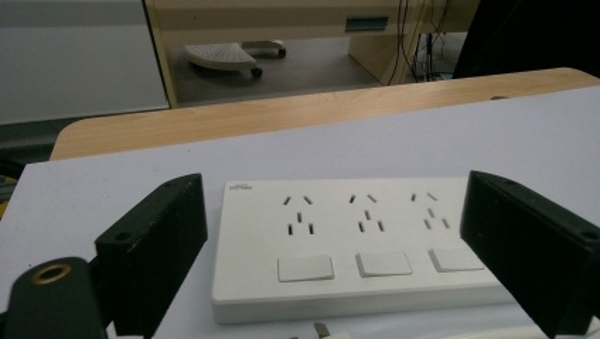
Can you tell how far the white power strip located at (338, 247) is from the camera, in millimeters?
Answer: about 179 mm
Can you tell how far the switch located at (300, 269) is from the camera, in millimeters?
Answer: about 165 mm
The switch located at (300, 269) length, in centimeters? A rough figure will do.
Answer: about 3 cm
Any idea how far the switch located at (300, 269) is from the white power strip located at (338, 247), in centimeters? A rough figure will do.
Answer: about 3 cm
